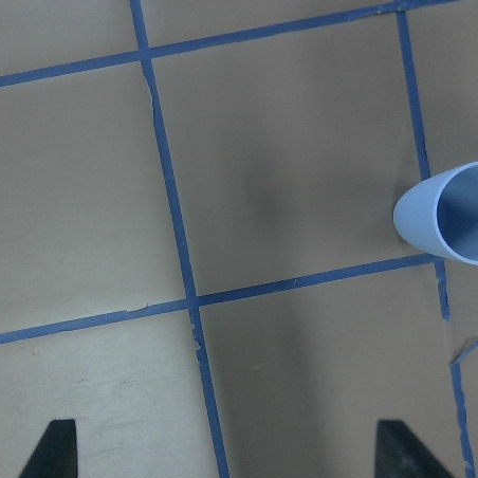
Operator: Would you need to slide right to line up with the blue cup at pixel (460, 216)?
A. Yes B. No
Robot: A.
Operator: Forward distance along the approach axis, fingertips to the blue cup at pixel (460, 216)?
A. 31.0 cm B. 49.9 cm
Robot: A.
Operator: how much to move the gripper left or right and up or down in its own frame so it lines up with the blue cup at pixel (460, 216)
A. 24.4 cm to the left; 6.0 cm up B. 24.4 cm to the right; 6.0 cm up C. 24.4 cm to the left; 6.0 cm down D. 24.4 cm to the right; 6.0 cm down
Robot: B.
